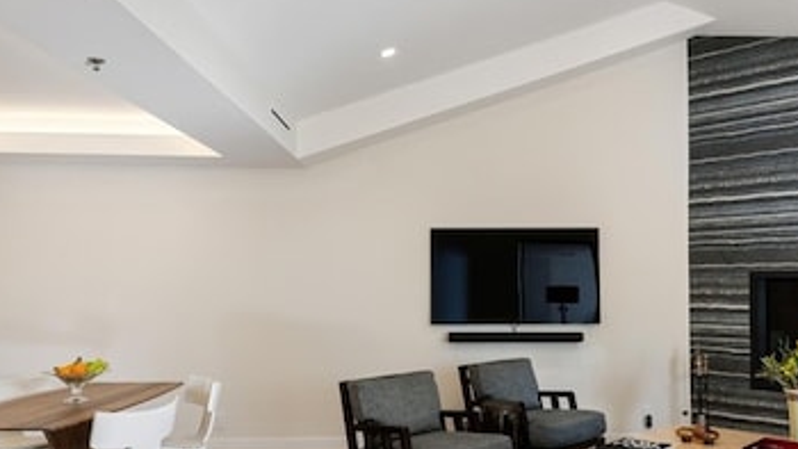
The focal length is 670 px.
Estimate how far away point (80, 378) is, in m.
3.830
